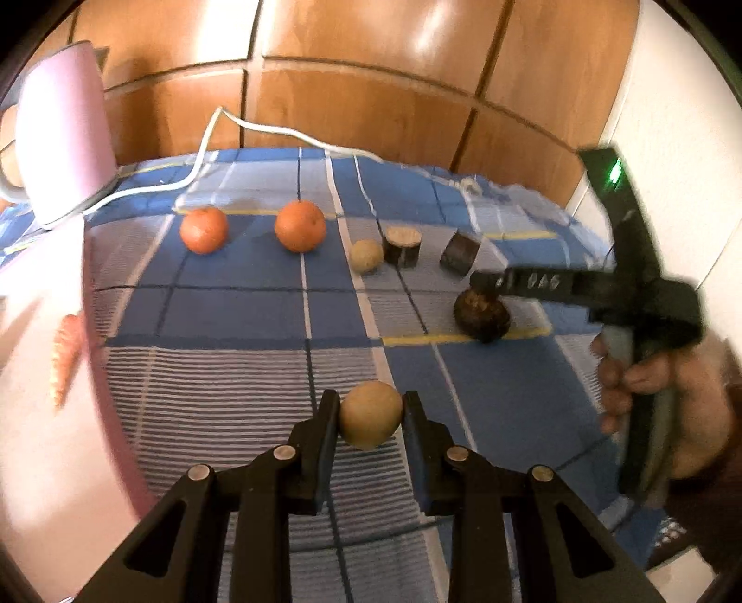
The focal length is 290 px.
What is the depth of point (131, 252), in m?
0.17
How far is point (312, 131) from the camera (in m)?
0.38
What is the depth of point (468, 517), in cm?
4.9
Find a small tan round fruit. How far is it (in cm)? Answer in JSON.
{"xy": [372, 407], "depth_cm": 10.2}
